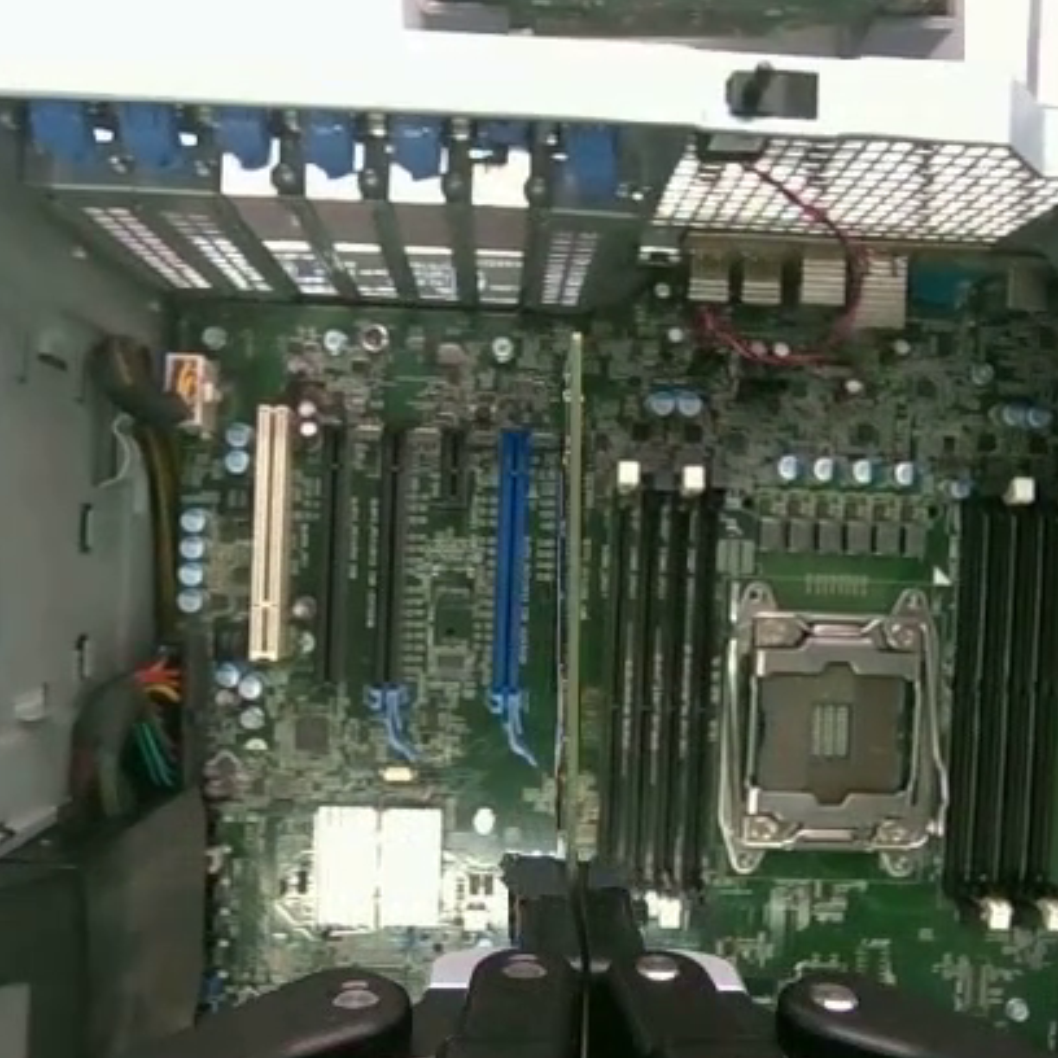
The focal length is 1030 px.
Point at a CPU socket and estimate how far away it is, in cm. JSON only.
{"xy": [831, 763], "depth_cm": 36.0}
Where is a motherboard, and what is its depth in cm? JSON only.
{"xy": [797, 706], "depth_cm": 35.9}
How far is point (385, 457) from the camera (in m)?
0.350
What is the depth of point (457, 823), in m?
0.359
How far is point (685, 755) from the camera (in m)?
0.360
